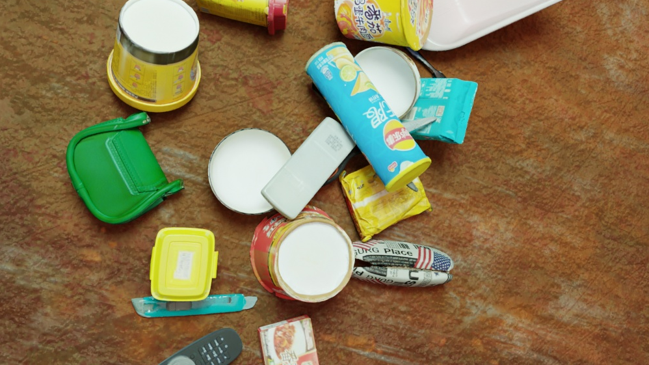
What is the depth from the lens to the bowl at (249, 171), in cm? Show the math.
Edges: (249, 128), (249, 214)
Physical span across the view ≈ 11.9 cm
Span in the image = 214 - 128 = 86 px
Focal length ≈ 600 px
Distance = focal length * physical span / span in the image = 600 * 11.9 / 86 = 83.0 cm
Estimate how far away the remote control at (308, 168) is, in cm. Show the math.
Edges: (343, 127), (274, 208)
Physical span across the view ≈ 14.4 cm
Span in the image = sqrt((343 - 274)^2 + (208 - 127)^2) = 106 px
Distance = focal length * physical span / span in the image = 600 * 14.4 / 106 = 81.5 cm
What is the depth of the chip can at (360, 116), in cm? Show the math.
Edges: (317, 51), (413, 180)
Physical span across the view ≈ 21.9 cm
Span in the image = sqrt((413 - 317)^2 + (180 - 51)^2) = 161 px
Distance = focal length * physical span / span in the image = 600 * 21.9 / 161 = 81.6 cm
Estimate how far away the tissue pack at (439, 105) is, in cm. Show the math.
Edges: (405, 116), (469, 116)
Physical span across the view ≈ 9.6 cm
Span in the image = 469 - 405 = 64 px
Distance = focal length * physical span / span in the image = 600 * 9.6 / 64 = 90.0 cm
